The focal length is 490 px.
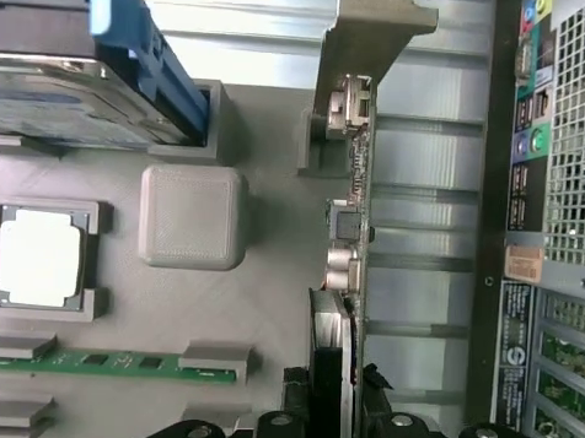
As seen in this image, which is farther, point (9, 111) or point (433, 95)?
point (433, 95)

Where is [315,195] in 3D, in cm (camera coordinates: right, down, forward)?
(1.3, -1.3, 27.5)

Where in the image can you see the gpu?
[352,182]

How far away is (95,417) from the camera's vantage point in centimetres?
27.2

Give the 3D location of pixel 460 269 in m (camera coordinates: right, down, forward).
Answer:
(0.098, 0.029, 0.278)

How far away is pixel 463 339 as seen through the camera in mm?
277

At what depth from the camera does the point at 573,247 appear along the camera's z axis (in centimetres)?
19.9

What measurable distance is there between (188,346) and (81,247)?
0.261 ft

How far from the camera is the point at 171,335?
274 mm

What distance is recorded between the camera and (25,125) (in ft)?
0.71

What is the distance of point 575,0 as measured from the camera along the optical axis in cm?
21.0

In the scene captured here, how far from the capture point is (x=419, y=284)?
0.912ft

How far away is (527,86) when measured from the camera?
9.74 inches

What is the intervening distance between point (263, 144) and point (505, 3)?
0.15 meters

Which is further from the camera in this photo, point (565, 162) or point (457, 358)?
point (457, 358)

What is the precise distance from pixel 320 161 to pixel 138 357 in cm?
14.6

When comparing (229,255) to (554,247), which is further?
(554,247)

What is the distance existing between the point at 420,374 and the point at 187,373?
13.3cm
